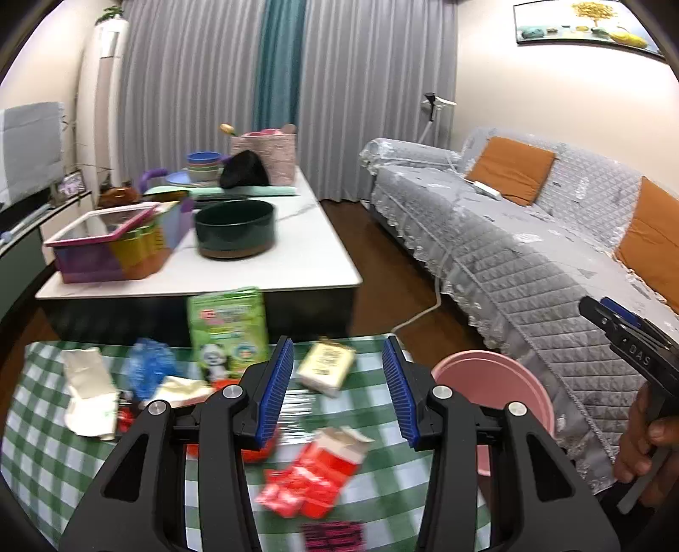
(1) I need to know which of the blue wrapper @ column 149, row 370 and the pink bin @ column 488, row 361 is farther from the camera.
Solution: the pink bin
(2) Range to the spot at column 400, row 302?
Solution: 40.7 inches
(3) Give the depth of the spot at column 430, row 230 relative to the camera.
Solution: 41.2 inches
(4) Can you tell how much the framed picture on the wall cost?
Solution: No, I can't tell its price.
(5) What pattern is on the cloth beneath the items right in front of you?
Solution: A green and white check.
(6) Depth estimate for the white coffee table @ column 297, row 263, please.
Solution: 14.9 inches
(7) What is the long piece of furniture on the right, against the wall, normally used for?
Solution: It is a sofa, normally used for sitting or lounging on.
